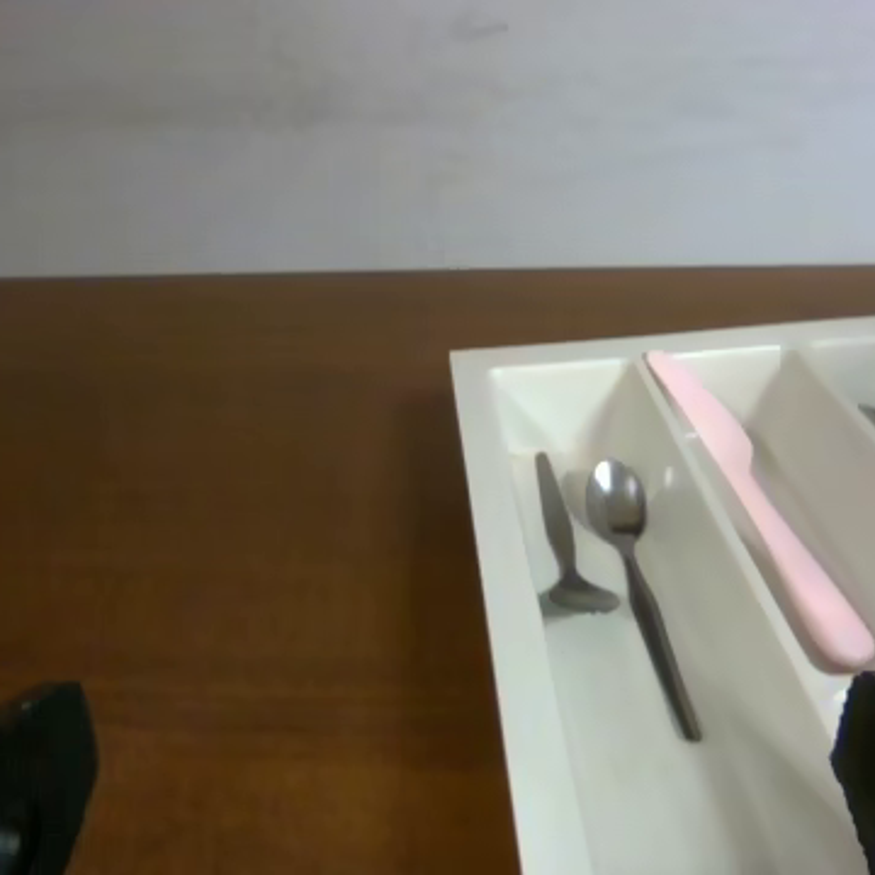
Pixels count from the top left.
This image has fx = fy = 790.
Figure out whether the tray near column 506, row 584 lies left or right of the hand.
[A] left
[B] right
[B]
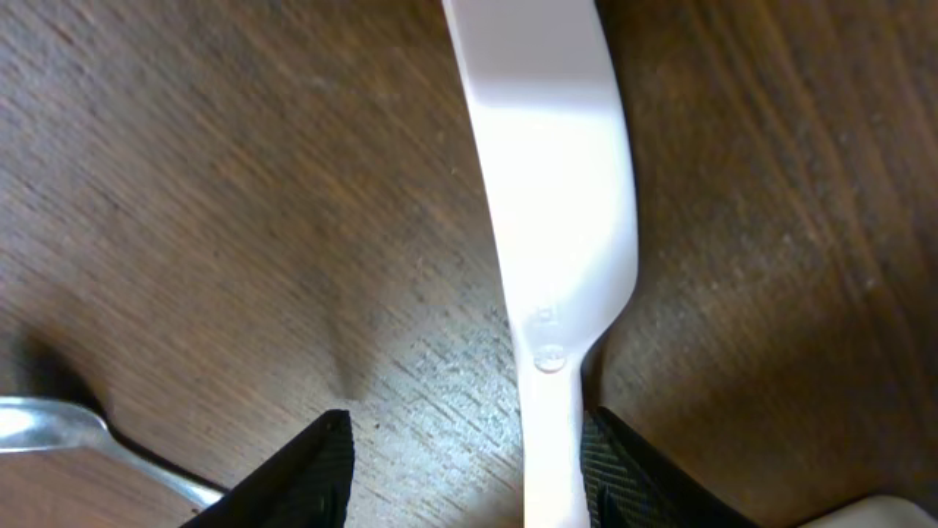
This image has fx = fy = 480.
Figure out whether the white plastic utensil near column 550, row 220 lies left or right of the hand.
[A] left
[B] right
[B]
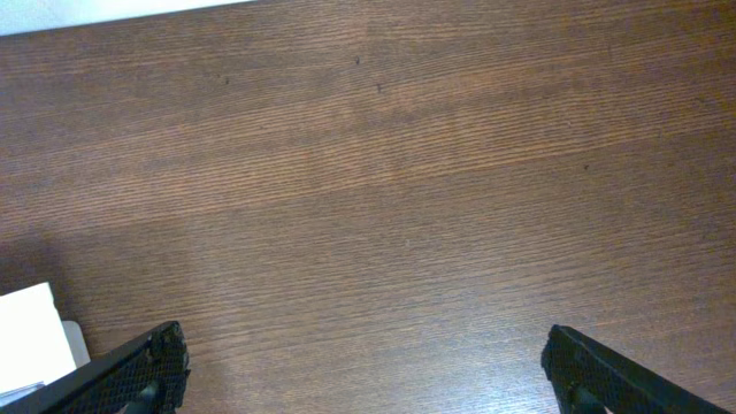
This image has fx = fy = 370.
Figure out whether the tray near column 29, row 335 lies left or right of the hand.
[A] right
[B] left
[B]
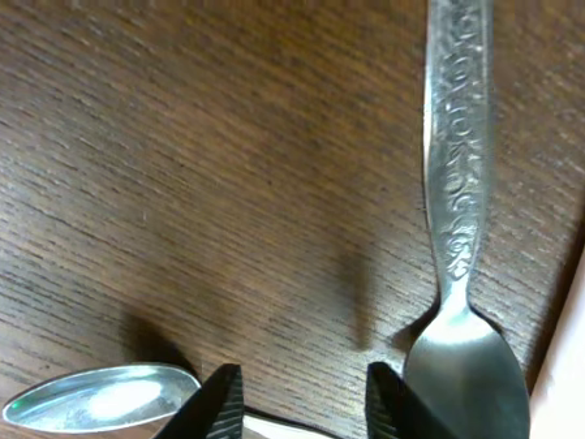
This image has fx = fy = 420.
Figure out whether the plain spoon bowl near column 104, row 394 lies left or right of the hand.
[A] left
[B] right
[A]
